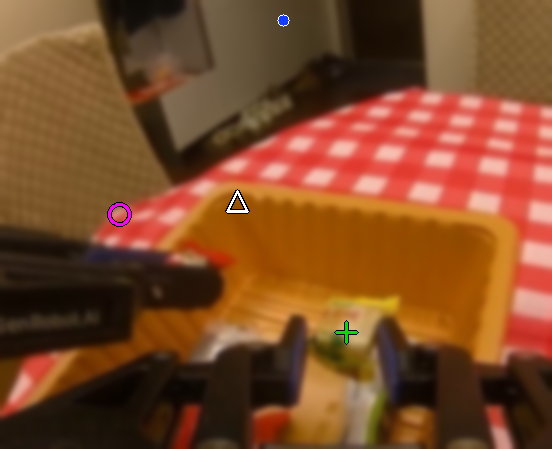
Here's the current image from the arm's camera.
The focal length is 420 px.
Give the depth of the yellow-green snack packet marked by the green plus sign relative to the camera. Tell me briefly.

Its depth is about 0.142 m.

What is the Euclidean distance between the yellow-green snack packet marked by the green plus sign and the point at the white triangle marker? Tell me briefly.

Approximately 0.189 m.

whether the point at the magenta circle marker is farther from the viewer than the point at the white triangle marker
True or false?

true

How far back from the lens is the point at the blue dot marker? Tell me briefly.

Roughly 2.582 m.

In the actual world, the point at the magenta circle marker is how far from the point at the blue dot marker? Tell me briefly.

Estimated: 2.487 m.

